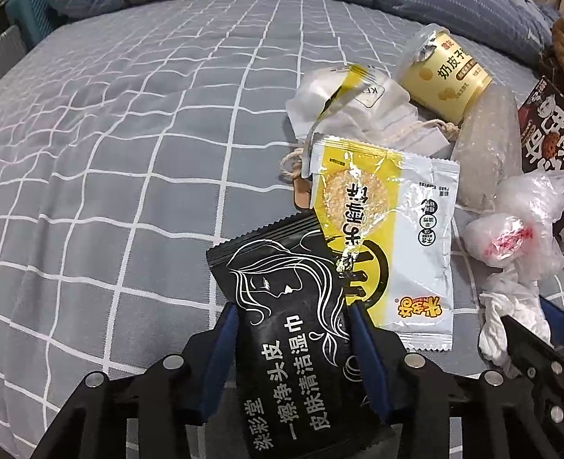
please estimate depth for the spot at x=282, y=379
9.7 cm.
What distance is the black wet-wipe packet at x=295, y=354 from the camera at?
10.1 cm.
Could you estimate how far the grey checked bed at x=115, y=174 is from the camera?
15.5 cm.
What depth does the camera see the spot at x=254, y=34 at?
30.8 cm.
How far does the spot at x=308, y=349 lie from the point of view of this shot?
10.2 cm.
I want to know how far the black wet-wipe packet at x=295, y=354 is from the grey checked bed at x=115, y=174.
15.2 cm.
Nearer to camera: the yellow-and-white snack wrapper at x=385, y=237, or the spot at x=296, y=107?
The yellow-and-white snack wrapper at x=385, y=237.
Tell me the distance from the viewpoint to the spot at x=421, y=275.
12.8 cm.
